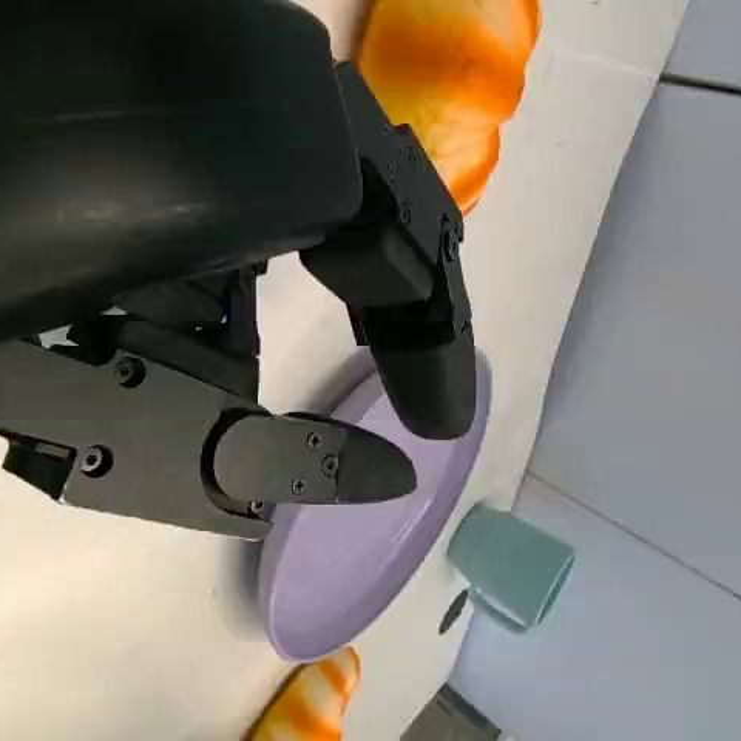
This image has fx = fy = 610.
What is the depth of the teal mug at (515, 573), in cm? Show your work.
Real span ~ 9.5 cm
Edges: (452, 539), (555, 595)
Span in the image = sqrt((555 - 452)**2 + (595 - 539)**2) = 117 px
Depth = focal length * real span / span in the image = 610 * 9.5 / 117 = 49.5 cm
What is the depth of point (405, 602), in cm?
50.6
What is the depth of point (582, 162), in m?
0.42
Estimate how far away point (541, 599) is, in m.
0.48
